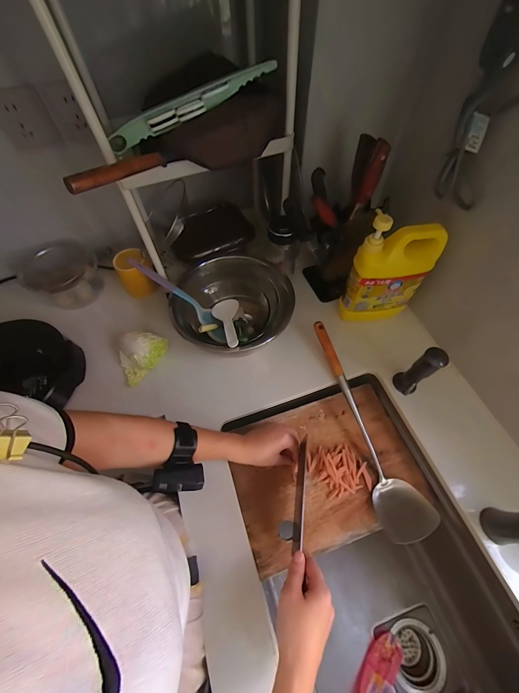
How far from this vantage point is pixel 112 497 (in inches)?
9.36

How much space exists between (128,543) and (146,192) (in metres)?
0.653

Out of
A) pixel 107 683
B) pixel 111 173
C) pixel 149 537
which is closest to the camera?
pixel 107 683

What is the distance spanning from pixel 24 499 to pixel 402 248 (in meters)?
0.575

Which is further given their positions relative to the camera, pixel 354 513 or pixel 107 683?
pixel 354 513

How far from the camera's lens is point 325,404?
0.602m

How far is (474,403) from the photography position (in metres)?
0.560

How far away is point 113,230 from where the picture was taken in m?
0.718

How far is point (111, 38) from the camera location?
46.8cm

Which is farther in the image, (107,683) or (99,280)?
(99,280)

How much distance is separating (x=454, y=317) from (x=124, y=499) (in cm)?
65.9

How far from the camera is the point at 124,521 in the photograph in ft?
0.757

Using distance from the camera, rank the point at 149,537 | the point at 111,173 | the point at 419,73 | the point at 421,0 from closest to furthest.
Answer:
the point at 149,537, the point at 111,173, the point at 421,0, the point at 419,73

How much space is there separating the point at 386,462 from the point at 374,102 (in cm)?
65.6

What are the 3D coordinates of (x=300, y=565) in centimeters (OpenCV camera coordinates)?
(5.5, 29.1, 37.0)

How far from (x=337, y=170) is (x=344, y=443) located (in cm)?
54.0

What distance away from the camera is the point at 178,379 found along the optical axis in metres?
0.637

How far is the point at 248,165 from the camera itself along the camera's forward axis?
0.710 m

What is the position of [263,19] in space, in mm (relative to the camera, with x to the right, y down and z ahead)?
(8, -616, 526)

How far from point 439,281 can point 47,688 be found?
727 mm

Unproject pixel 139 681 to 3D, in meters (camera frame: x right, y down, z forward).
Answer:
(-0.077, 0.215, 0.179)

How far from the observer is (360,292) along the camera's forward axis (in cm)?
56.3

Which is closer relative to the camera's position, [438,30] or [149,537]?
[149,537]
